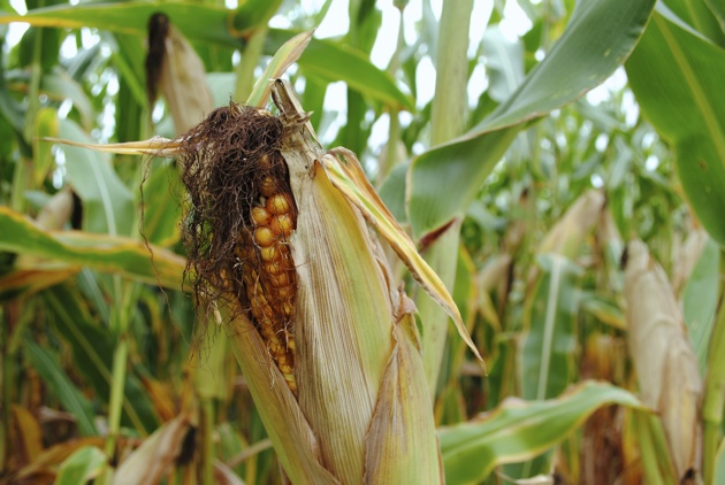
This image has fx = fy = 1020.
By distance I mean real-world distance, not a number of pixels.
Distance from the spot at [276, 279] to the spot at [342, 386]? roughly 5.2 centimetres
camera to the corn cob distance pls roughly 42.3 centimetres
What's the depth to the dried husk seen at [352, 337]? roughly 42.2 centimetres
If I'm looking through this camera, how far away is the spot at [276, 279]? roughly 42.6 centimetres
What distance is the spot at [227, 254] from the camera at? roughly 42.4 centimetres
